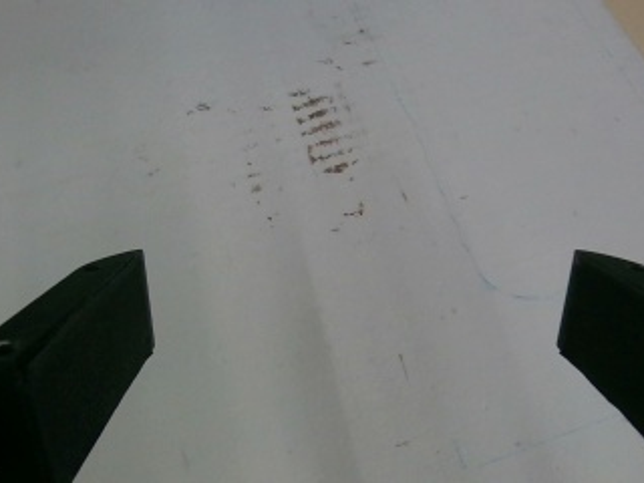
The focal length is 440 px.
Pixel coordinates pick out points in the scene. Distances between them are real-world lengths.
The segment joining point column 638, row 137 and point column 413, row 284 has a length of 20.6 centimetres.
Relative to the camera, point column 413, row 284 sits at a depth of 26.3 centimetres.
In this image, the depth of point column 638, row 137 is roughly 31.5 centimetres.
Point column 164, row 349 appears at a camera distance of 24.1 centimetres.
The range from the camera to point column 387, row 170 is 29.2 centimetres.
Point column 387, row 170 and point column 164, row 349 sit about 17.7 centimetres from each other.
